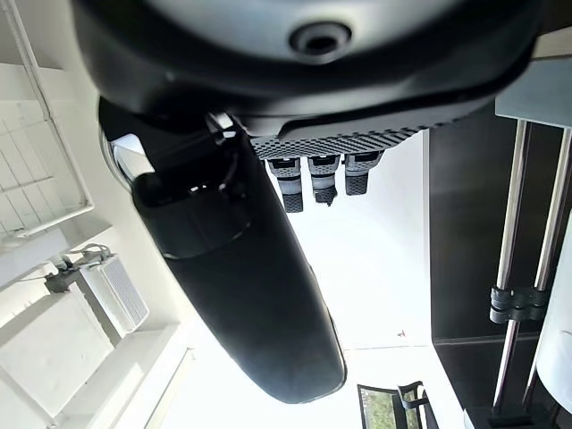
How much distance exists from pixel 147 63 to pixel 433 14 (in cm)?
4.6

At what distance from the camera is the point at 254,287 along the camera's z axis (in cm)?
7.2

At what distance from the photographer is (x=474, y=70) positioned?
49 millimetres

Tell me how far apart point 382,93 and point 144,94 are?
0.146ft

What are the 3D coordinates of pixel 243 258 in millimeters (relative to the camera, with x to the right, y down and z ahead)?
(-11, 9, 68)

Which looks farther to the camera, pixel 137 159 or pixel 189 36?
pixel 137 159

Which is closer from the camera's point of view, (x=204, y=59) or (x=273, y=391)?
(x=204, y=59)

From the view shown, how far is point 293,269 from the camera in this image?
73 mm

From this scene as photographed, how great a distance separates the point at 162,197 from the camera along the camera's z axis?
0.060 m

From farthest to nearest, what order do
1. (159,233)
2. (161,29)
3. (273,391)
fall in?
(273,391)
(159,233)
(161,29)

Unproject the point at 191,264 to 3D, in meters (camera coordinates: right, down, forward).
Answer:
(-0.024, 0.010, 0.067)

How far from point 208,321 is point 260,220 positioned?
3.4cm

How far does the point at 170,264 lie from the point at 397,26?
0.067 meters

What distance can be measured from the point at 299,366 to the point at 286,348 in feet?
0.033

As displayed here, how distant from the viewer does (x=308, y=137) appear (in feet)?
0.225

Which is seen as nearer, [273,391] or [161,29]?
[161,29]

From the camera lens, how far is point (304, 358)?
0.282 ft

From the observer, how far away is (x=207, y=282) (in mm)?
70

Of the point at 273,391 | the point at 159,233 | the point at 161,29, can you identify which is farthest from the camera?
the point at 273,391

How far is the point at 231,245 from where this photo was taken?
65mm

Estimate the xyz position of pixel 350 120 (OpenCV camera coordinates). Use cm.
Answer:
(1.4, -2.3, 6.0)

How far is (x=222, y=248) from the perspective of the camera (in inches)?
2.58

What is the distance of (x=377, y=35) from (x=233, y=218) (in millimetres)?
44
